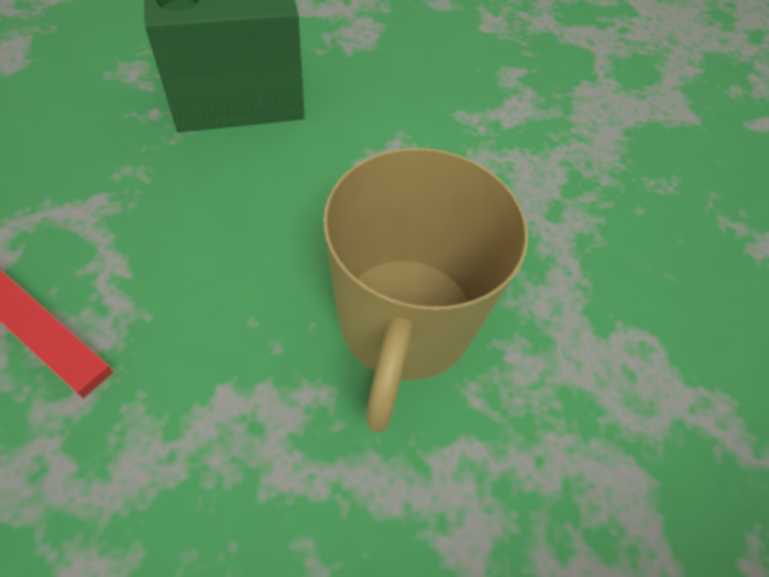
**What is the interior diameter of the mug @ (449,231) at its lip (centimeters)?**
Roughly 8.4 centimeters

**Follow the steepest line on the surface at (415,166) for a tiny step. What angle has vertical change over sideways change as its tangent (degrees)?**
Roughly 85°

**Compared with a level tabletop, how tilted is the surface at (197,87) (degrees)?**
Roughly 90°

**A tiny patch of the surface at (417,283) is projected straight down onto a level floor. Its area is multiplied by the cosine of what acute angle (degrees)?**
Roughly 0°

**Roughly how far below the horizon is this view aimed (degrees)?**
Roughly 57°

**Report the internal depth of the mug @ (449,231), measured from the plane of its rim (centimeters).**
Roughly 8.0 centimeters

